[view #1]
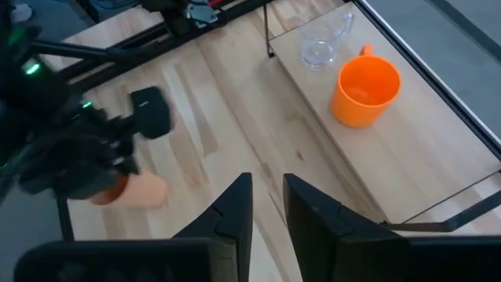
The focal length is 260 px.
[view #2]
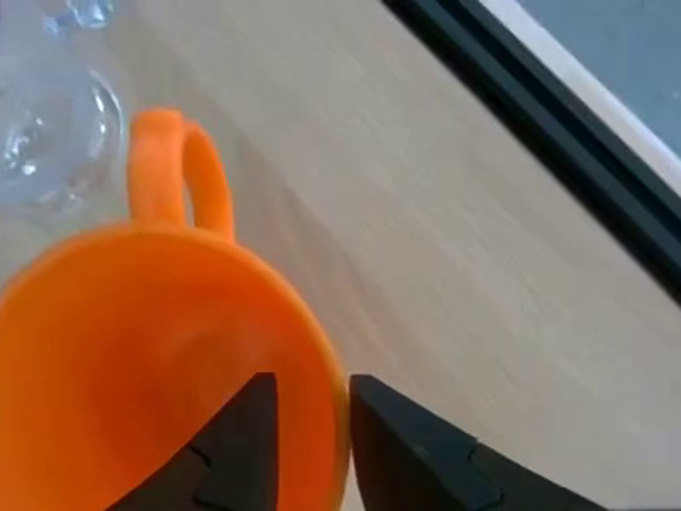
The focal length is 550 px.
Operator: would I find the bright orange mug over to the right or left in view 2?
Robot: left
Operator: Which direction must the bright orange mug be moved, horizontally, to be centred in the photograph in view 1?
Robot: left
